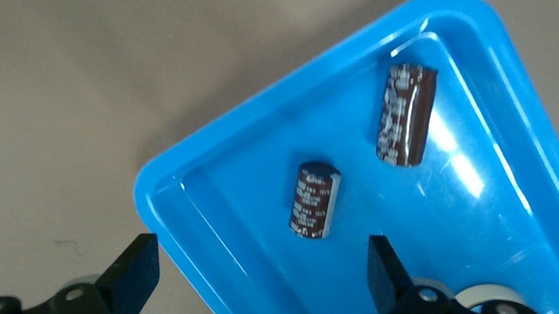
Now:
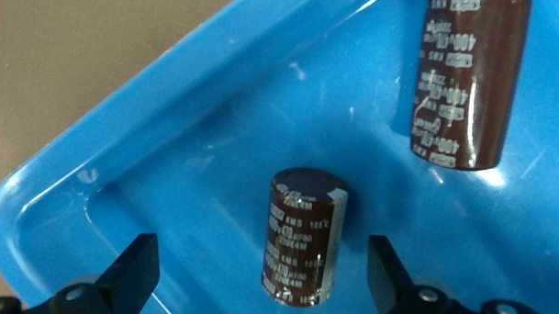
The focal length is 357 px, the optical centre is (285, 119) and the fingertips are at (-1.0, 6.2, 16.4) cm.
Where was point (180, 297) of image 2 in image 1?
[233, 235]
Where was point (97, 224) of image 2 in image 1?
[188, 192]
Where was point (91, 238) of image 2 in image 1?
[185, 201]
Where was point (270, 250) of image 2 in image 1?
[296, 206]
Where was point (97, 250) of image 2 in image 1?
[189, 209]
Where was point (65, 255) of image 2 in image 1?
[174, 210]
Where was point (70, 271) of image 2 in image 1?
[175, 219]
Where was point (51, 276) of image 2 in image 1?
[169, 221]
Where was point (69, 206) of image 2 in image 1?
[175, 180]
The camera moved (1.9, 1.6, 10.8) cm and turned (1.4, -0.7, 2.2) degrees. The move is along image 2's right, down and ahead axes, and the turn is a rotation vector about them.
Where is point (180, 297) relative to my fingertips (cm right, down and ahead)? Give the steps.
Same point in image 1: (233, 235)
Lens distortion: small
Corrected for the turn = (233, 235) rotated by (-1.4, 0.7, -2.2) degrees = (242, 246)
Parallax in x = 242 - 180 = 62 px
Pixels from centre = 242 - 285 = -43 px
Depth = (focal length * move right - pixels from centre * move ahead) / parallax = (357 * 1.9 - (-43) * 10.8) / 62 = (678.3 - (-464.4)) / 62 = 1142.7 / 62 = 18.4 cm
Right of the camera ~ -5.5 cm
Down from the camera ~ 9.3 cm
From the fingertips = (right, down, depth) - fingertips = (-5.5, 9.3, 18.4) - (-1.0, 6.2, 16.4) = (-4.5, 3.1, 2.0) cm
Between the fingers? no
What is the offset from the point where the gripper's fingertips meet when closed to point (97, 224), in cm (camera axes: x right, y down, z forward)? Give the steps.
Same point in image 1: (188, 192)
Lens distortion: small
Corrected for the turn = (188, 192) rotated by (-1.4, 0.7, -2.2) degrees = (195, 204)
Parallax in x = 195 - 97 = 98 px
Pixels from centre = 195 - 285 = -90 px
Depth = (focal length * move right - pixels from centre * move ahead) / parallax = (357 * 1.9 - (-90) * 10.8) / 98 = (678.3 - (-972)) / 98 = 1650.3 / 98 = 16.8 cm
Right of the camera = (x - centre x) * depth / focal length = (97 - 285) * 16.8 / 357 = -8.8 cm
Down from the camera = (y - centre y) * depth / focal length = (224 - 119) * 16.8 / 357 = 4.9 cm
From the fingertips = (right, down, depth) - fingertips = (-8.8, 4.9, 16.8) - (-1.0, 6.2, 16.4) = (-7.8, -1.3, 0.4) cm
Between the fingers? no
